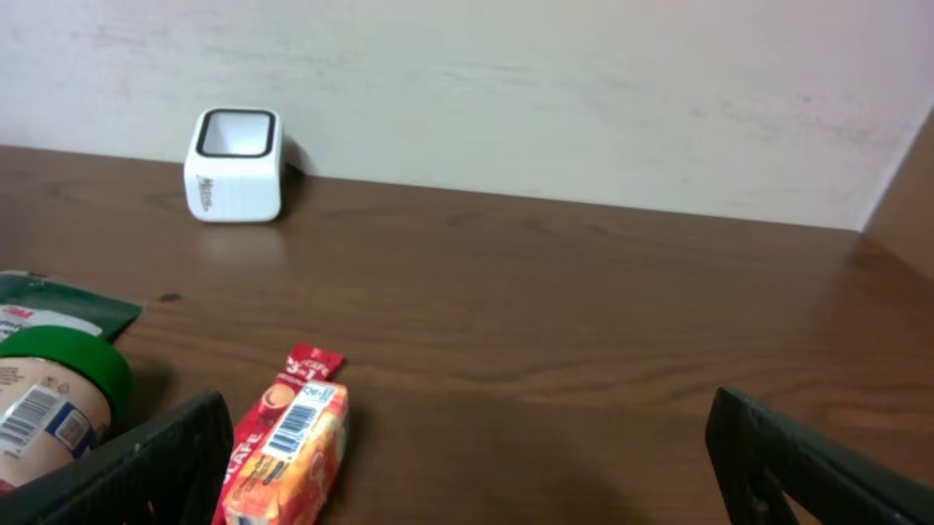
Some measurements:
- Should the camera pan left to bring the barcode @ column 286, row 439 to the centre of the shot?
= yes
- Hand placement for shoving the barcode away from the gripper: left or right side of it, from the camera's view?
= right
